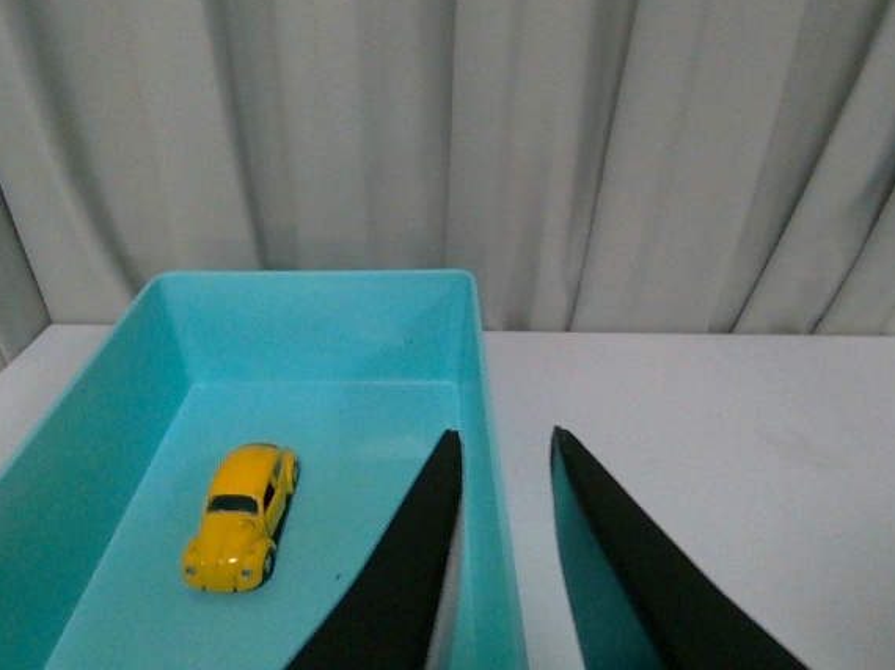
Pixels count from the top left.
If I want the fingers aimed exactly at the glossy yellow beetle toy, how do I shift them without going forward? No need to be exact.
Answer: You'd go 0.12 meters to the left and 0.22 meters down.
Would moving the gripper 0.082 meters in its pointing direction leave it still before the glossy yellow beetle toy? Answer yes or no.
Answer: yes
